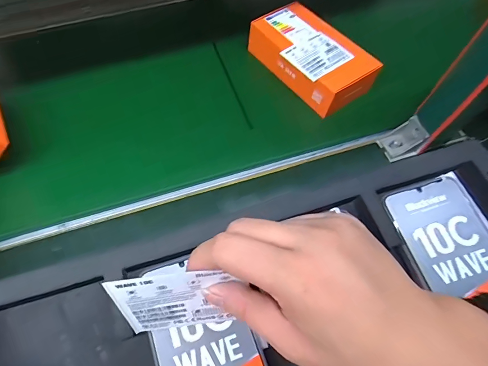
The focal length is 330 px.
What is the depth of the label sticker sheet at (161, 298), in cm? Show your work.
Edges: (109, 297), (237, 280)
True size ~ 8.3 cm
Apparent size = sqrt((237 - 109)**2 + (297 - 280)**2) = 129 px
Depth = focal length * true size / apparent size = 330 * 8.3 / 129 = 21.2 cm
